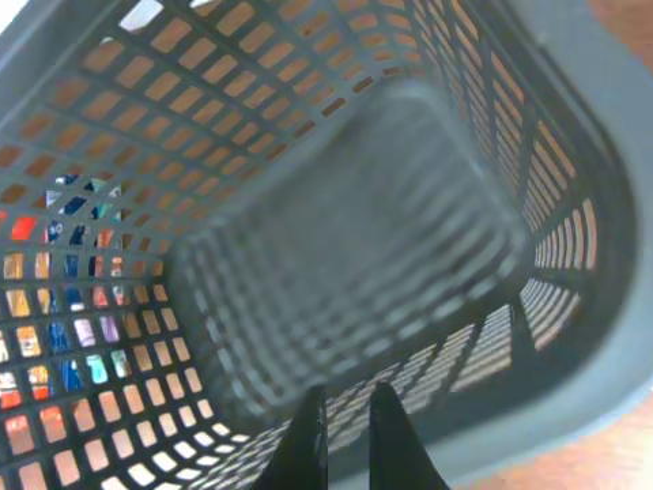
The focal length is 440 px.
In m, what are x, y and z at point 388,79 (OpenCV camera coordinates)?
(0.060, -0.159, 0.419)

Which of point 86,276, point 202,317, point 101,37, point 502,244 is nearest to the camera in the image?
point 101,37

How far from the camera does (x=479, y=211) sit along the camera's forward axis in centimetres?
39.0

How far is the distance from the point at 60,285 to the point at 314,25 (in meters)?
0.323

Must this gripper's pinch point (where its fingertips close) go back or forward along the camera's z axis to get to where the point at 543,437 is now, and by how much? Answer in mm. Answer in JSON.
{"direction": "forward", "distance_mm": 27}

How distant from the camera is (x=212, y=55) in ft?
1.042

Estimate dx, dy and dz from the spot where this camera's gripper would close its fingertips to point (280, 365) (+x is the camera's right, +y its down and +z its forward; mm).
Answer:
(-53, 90, 367)

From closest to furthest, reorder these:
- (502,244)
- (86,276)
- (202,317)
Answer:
1. (502,244)
2. (86,276)
3. (202,317)

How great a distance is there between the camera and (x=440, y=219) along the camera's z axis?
0.404m

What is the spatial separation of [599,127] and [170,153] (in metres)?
0.345

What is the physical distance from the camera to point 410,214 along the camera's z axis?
41.6 cm

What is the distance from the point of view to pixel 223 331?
49.6 cm

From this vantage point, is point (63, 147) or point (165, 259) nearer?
point (63, 147)

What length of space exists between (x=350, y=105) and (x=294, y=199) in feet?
0.368

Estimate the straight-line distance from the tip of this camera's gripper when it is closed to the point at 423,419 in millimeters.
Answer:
64

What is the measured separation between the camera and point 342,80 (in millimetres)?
402

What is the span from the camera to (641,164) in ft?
0.372

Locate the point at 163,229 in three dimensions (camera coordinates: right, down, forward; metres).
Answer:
(-0.173, -0.017, 0.486)

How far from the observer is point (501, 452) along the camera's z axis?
12.5 cm

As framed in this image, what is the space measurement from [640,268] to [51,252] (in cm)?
44.0

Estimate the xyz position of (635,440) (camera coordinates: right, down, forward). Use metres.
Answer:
(0.247, 0.156, 0.333)

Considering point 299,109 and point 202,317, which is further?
point 202,317

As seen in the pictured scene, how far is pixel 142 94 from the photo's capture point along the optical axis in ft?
1.052

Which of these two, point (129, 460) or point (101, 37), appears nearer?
point (101, 37)

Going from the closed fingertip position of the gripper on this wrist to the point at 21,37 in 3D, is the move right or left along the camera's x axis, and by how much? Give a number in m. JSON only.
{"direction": "left", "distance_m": 0.178}

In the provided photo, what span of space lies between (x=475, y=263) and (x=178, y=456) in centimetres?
32.1

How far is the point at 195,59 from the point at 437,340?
0.977 feet
